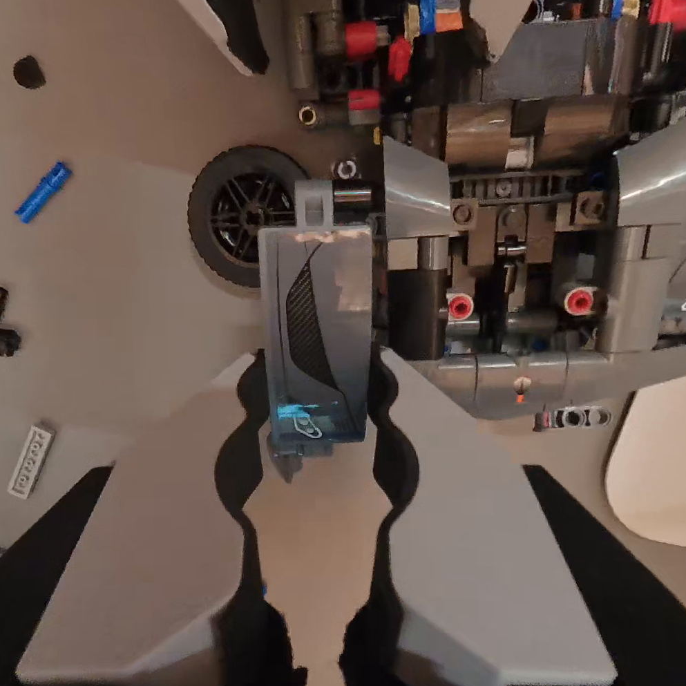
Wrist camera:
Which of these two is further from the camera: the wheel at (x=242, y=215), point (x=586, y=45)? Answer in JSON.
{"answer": "wheel at (x=242, y=215)"}
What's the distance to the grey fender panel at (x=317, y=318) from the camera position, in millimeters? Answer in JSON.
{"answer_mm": 125}
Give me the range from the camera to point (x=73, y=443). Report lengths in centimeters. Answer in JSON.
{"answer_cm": 21.0}
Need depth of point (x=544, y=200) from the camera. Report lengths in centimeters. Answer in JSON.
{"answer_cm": 15.7}
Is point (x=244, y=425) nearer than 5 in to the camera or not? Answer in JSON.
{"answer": true}
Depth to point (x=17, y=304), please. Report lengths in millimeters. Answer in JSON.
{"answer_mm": 199}
